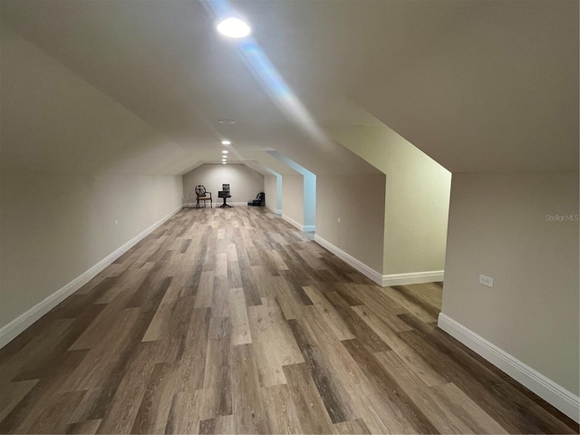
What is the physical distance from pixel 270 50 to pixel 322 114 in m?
1.37

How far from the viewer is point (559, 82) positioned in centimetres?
118

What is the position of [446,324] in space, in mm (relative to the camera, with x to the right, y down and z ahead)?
(1452, 998, 2652)

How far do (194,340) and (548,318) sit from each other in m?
2.61

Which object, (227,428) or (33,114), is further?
(33,114)

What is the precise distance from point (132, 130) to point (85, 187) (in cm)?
124

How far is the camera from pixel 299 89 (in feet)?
7.00

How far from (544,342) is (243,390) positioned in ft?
6.53

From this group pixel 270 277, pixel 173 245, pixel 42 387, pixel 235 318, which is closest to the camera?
pixel 42 387

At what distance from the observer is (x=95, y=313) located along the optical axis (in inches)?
116

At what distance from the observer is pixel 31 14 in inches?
47.3

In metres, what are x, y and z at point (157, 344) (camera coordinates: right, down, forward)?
(-1.12, 1.07, 2.40)

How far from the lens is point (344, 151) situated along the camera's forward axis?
3.61m

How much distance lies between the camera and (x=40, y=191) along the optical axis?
113 inches

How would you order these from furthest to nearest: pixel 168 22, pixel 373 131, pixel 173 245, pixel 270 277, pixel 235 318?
pixel 173 245, pixel 270 277, pixel 373 131, pixel 235 318, pixel 168 22

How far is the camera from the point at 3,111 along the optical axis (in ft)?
5.62

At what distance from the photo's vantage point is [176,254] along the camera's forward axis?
5207 millimetres

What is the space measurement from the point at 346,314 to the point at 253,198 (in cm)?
1120

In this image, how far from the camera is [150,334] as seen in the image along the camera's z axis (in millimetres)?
2557

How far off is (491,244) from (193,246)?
501 cm

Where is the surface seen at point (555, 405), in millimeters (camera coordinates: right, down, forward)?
(1643, 1162, 1764)

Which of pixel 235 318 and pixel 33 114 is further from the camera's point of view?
pixel 235 318

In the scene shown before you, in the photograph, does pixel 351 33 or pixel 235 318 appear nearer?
pixel 351 33
